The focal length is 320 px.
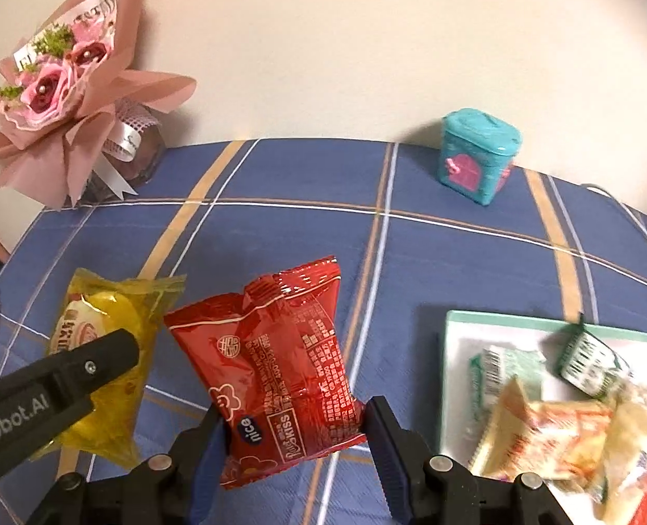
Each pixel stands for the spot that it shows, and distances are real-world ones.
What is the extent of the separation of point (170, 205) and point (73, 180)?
0.460ft

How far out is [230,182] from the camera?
0.391m

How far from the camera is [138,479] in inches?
2.15

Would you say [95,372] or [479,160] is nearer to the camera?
[95,372]

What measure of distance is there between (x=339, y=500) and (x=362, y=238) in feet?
0.747

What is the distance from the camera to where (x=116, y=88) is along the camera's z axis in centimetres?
26.1

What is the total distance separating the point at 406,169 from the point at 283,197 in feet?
0.510

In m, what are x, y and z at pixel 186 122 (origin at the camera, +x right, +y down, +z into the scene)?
(-0.213, -0.237, 0.454)

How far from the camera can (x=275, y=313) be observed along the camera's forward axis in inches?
4.17

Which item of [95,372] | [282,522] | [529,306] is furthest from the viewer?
[529,306]

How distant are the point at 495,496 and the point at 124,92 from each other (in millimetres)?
419

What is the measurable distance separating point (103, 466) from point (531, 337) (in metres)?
0.375

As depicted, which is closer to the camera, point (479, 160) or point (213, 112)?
point (479, 160)

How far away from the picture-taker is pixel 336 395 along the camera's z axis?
3.89 inches

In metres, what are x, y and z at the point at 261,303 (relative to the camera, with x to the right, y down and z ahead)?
(-0.021, 0.014, 0.108)

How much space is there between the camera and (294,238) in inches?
12.38

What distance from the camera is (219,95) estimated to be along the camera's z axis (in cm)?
41.4

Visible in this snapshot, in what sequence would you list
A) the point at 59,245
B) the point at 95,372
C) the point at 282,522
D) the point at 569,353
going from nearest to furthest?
the point at 95,372, the point at 282,522, the point at 569,353, the point at 59,245

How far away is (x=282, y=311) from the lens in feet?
0.349

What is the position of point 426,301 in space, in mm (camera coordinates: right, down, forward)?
(87, 31, 259)

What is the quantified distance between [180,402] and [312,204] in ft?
0.774

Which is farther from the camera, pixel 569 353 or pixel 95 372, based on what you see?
pixel 569 353

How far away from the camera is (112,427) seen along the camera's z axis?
0.326ft
